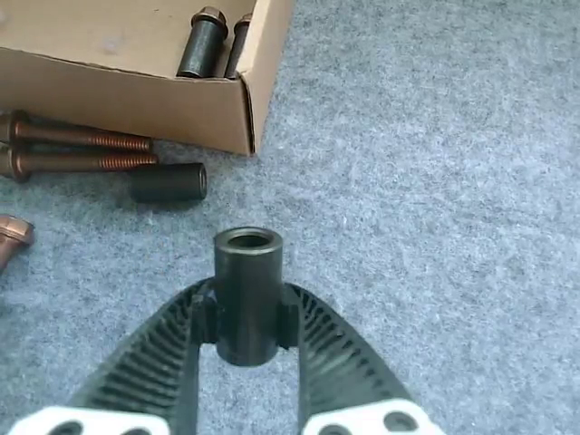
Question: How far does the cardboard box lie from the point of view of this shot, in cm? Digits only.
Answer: 17.8

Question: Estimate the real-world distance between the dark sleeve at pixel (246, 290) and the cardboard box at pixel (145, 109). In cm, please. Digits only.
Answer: 11.0

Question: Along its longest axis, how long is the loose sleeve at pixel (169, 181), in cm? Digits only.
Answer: 3.7

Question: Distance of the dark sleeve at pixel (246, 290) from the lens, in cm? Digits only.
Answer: 10.8

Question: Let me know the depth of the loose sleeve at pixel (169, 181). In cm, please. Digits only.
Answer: 19.5

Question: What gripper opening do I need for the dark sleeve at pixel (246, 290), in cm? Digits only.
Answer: 1.8

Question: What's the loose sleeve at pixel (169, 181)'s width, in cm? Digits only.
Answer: 1.8

